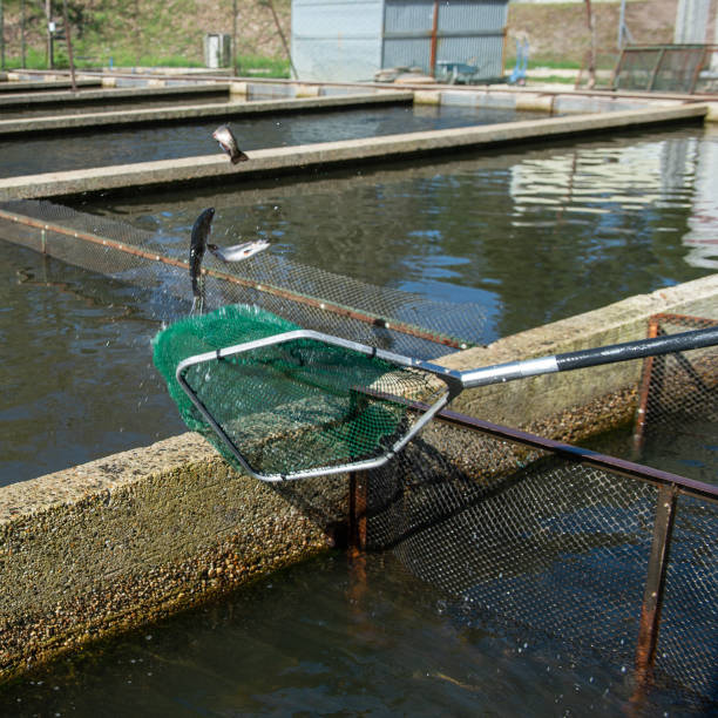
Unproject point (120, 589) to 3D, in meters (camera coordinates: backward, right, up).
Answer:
(-3.84, -1.01, -0.98)

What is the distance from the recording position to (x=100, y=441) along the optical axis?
17.3 ft

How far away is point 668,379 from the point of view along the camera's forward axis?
624cm

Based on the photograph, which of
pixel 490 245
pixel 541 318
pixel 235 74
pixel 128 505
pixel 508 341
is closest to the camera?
pixel 128 505

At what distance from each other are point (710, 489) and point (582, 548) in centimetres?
124

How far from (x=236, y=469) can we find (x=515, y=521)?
1347 millimetres

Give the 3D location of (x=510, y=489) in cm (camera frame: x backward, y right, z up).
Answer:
(-414, 69, -60)

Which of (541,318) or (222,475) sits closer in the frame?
(222,475)

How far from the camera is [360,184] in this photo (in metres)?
13.4

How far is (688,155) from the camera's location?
1653 centimetres

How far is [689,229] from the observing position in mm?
10969

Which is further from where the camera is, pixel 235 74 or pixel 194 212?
pixel 235 74

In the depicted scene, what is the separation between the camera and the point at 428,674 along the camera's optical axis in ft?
12.3

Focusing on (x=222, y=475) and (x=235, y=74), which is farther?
(x=235, y=74)

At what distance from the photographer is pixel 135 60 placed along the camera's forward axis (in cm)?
5081

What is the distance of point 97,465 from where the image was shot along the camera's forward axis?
12.6 feet

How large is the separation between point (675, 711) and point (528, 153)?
14223 mm

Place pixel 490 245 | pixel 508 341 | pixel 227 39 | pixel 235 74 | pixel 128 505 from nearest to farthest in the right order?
pixel 128 505
pixel 508 341
pixel 490 245
pixel 235 74
pixel 227 39

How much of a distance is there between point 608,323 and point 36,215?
6347 millimetres

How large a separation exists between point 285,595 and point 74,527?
112 centimetres

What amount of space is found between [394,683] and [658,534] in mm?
1221

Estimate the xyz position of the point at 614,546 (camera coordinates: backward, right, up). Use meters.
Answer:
(-4.38, 1.23, -0.90)

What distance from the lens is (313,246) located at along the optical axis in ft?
31.9
